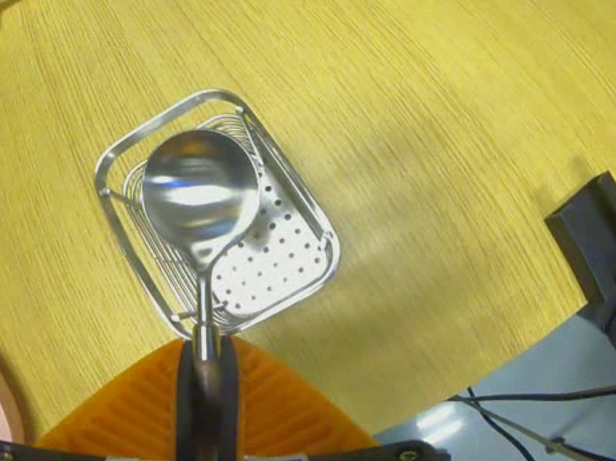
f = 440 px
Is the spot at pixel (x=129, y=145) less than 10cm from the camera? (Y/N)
N
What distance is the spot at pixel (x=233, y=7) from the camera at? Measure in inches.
11.2in
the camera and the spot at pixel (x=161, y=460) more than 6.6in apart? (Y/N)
N
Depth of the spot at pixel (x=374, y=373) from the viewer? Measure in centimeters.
24.0cm
